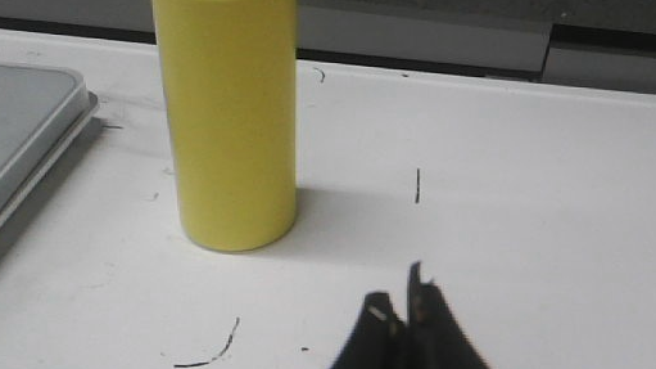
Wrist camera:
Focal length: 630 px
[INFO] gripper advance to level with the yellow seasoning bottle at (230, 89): 175 millimeters
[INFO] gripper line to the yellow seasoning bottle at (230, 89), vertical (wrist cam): up by 4 millimeters
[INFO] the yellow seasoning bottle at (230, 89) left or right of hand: left
